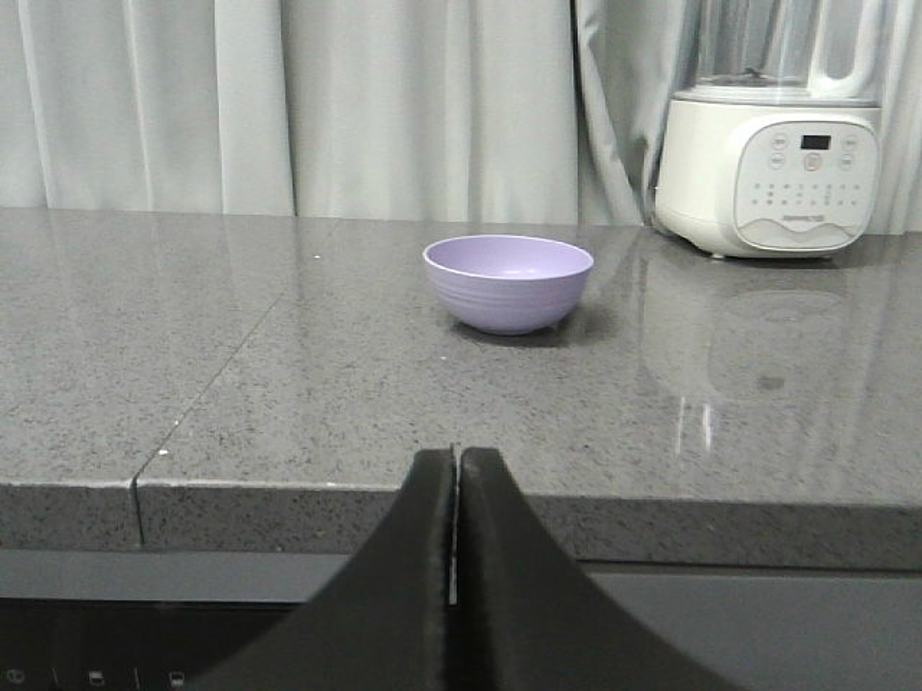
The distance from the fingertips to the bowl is 392mm.
